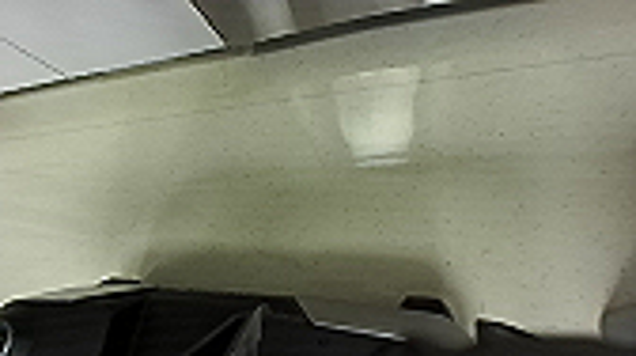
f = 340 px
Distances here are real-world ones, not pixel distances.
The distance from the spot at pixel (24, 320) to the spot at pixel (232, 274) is 33.4 centimeters.
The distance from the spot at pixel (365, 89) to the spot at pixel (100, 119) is 74.6 centimeters.
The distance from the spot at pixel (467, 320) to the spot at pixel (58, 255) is 95.9 centimeters.
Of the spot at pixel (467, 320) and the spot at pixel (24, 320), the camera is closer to the spot at pixel (24, 320).
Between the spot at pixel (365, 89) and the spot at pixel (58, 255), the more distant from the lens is the spot at pixel (58, 255).
